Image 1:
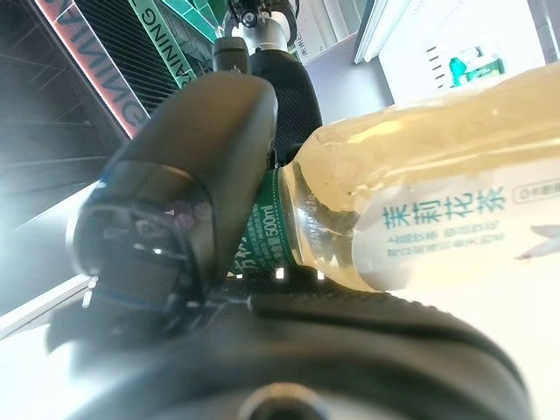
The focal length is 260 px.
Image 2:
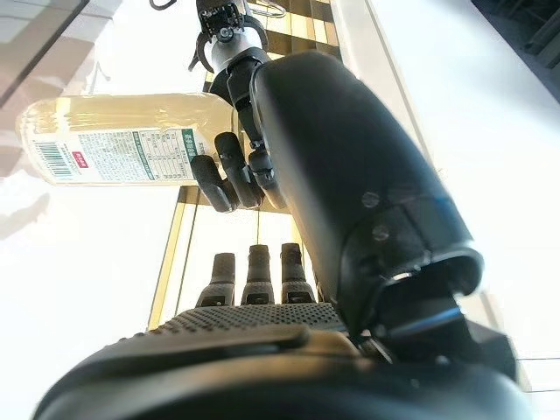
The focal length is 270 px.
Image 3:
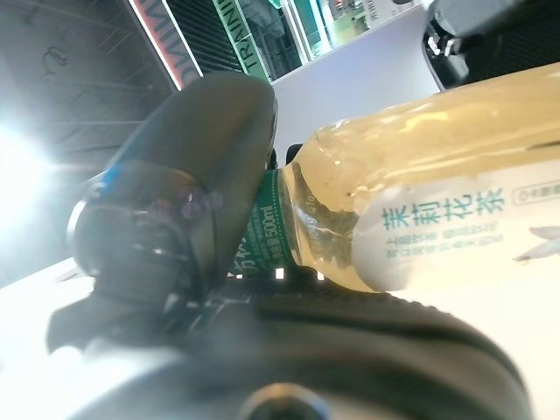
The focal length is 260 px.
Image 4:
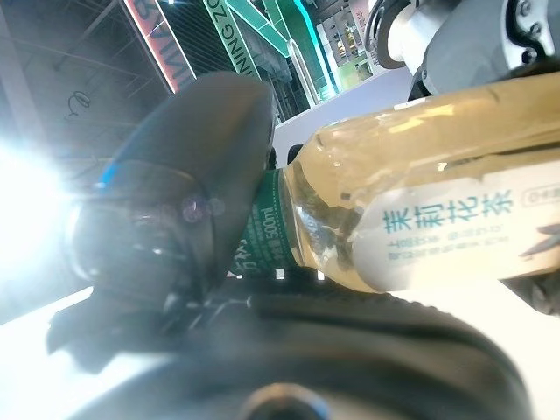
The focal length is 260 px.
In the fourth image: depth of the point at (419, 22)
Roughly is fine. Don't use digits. One hundred eighty-one millimetres
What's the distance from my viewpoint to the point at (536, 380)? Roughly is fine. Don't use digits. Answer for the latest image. Two hundred twenty-nine millimetres
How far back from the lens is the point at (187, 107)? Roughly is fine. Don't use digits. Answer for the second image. One hundred seventy millimetres
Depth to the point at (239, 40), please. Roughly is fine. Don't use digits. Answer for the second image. Two hundred fifty-seven millimetres
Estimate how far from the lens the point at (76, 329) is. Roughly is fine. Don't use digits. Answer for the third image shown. Fifty millimetres
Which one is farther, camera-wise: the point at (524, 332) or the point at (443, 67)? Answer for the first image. The point at (443, 67)
